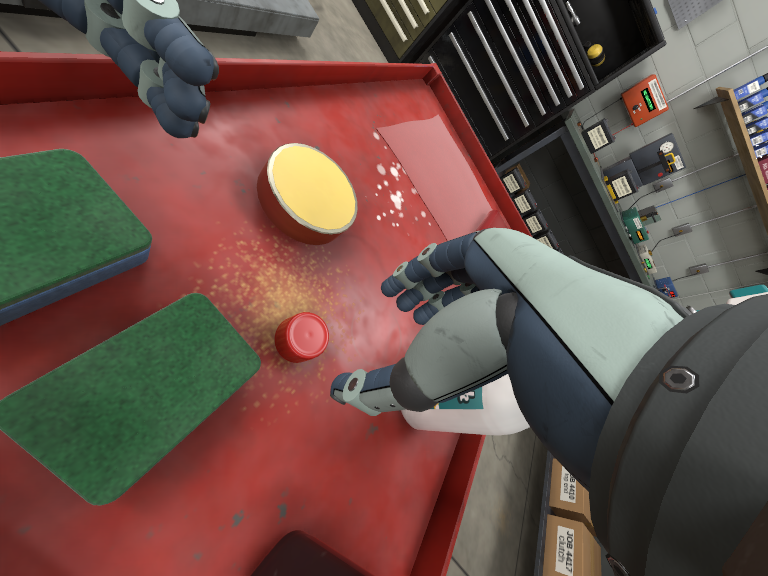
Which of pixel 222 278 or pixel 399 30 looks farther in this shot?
pixel 399 30

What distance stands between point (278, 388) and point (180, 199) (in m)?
0.16

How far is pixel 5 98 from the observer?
0.551 feet

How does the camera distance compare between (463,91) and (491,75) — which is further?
(463,91)

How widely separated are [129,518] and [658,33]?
2792mm

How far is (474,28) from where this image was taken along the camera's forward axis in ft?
6.65

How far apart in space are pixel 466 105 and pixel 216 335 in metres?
2.71

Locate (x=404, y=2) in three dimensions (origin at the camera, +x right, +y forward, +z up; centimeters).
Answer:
(14.9, 207.4, 207.3)

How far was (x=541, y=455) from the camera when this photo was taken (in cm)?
214.1

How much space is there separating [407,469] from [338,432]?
90 mm

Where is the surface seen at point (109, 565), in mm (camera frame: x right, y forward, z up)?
(-139, 145, -141)

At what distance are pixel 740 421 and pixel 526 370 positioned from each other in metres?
0.04

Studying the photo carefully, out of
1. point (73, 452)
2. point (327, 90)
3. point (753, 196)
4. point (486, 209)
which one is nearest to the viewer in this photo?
point (73, 452)

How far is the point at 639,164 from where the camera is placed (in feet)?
7.32

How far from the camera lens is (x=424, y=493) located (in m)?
0.29

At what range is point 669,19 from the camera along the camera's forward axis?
1.97 metres

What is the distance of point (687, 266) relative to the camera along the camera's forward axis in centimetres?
263.6

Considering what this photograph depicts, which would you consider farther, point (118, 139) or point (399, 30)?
point (399, 30)

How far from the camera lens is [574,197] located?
2787 millimetres

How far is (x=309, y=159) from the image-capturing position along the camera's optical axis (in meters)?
0.28

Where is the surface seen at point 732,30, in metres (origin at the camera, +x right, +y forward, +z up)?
(2.280, 1.869, 1.685)

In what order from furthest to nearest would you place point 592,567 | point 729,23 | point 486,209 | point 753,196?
point 753,196 → point 729,23 → point 592,567 → point 486,209

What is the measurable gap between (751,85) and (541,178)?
1296 mm
